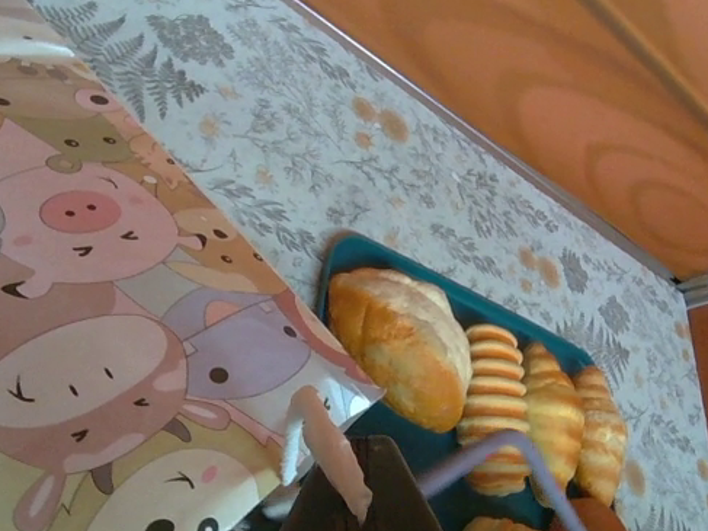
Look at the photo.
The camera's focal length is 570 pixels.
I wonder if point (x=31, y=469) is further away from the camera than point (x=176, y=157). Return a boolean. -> False
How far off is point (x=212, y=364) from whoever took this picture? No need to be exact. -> 197 millimeters
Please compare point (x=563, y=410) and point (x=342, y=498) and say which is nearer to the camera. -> Point (x=342, y=498)
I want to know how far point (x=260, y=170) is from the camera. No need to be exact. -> 468 millimeters
